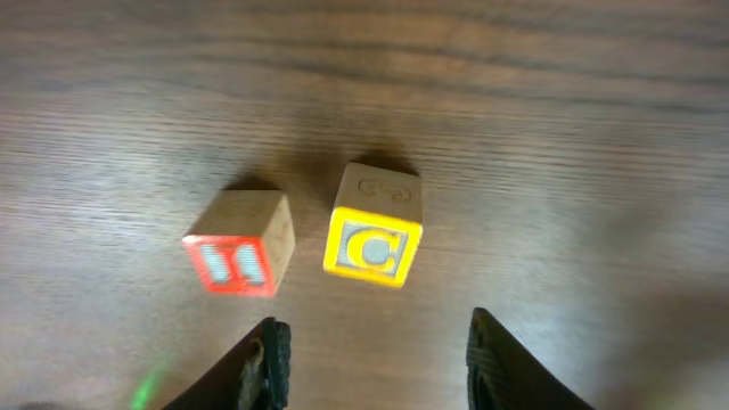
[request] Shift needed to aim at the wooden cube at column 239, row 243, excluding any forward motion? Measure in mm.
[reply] 44 left; 3 up
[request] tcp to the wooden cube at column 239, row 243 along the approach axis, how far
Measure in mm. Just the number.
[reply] 41
